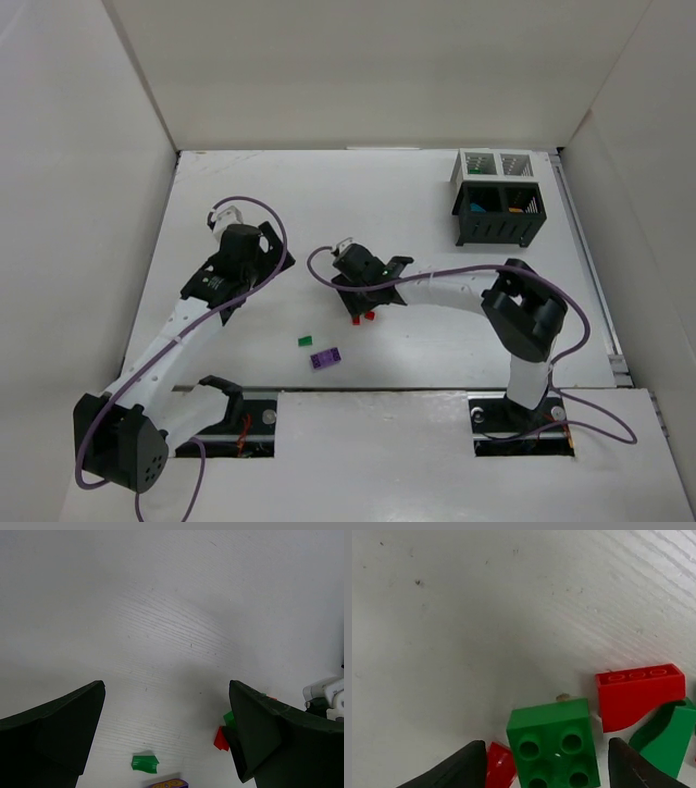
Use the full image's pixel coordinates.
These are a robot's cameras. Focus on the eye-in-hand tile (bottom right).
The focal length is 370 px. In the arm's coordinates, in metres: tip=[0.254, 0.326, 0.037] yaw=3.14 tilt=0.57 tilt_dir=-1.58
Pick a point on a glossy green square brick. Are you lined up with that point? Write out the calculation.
Glossy green square brick: pixel (551, 745)
Spot straight below the gripper: (547, 746)
Gap right in the picture ≈ 0.002 m
Gap up in the picture ≈ 0.005 m
Picture right, in the arm's axes = (cos(yaw), sin(yaw)) = (cos(3.14), sin(3.14)) = (-1.000, 0.002)
Picture up, in the arm's axes = (-sin(yaw), cos(yaw)) = (-0.002, -1.000)
Move = gap right × picture right + gap up × picture up = 0.002 × (-1.000, 0.002) + 0.005 × (-0.002, -1.000) = (-0.002, -0.005) m
Goal = tip + move = (0.254, 0.326) + (-0.002, -0.005) = (0.252, 0.321) m
Distance to move = √((-0.002)² + (-0.005)²) = 0.005 m
Lined up (within 0.02 m)? 0.005 < 0.02, so yes
